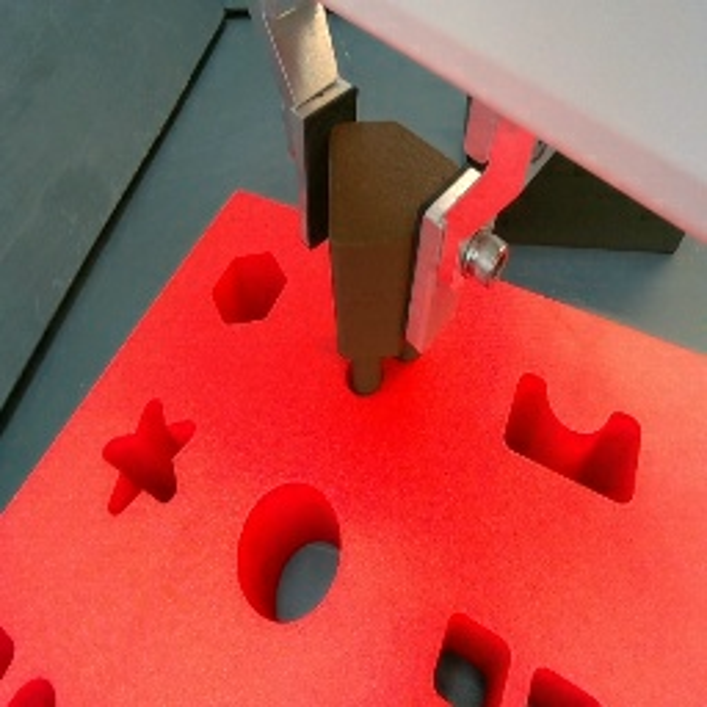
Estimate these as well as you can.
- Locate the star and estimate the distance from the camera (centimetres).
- x=147, y=448, 18 cm
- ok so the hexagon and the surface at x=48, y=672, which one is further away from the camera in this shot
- the hexagon
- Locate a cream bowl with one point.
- no cream bowl in view
